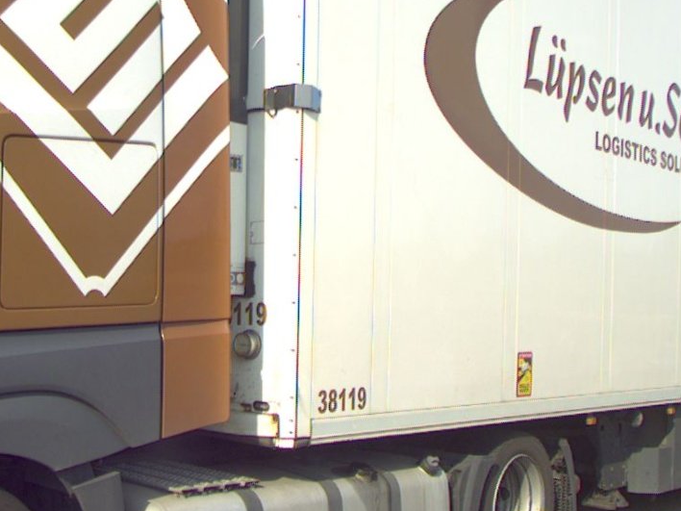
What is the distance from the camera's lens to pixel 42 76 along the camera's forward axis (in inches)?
128

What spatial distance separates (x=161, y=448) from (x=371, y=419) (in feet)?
4.41

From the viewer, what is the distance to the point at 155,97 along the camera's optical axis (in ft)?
12.0

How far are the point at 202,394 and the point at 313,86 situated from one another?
4.59 feet

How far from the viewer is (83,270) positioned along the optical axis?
336 cm

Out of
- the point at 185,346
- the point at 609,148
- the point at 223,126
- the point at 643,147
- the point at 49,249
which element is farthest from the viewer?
the point at 643,147

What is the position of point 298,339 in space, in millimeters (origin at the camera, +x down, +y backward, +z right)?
(351, -4233, -187)

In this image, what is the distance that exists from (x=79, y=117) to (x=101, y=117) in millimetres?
117

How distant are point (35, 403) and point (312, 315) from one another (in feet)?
4.88

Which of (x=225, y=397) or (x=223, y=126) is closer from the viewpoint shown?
(x=225, y=397)

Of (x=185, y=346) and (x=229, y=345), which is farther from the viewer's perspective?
(x=229, y=345)

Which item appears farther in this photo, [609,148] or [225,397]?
[609,148]

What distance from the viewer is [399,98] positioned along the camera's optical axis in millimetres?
4792

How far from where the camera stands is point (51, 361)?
10.5 feet

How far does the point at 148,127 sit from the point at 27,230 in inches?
27.8

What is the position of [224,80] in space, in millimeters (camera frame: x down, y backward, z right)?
(-689, -3935, -477)

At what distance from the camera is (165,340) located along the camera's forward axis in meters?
3.67

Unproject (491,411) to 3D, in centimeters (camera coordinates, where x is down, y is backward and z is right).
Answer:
(81, -538, 79)

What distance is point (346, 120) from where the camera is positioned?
451 centimetres

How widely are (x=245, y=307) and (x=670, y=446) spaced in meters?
4.35

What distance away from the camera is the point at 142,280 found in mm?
3592

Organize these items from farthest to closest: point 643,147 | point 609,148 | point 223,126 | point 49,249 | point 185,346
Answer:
point 643,147 → point 609,148 → point 223,126 → point 185,346 → point 49,249

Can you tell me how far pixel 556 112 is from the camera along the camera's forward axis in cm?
596
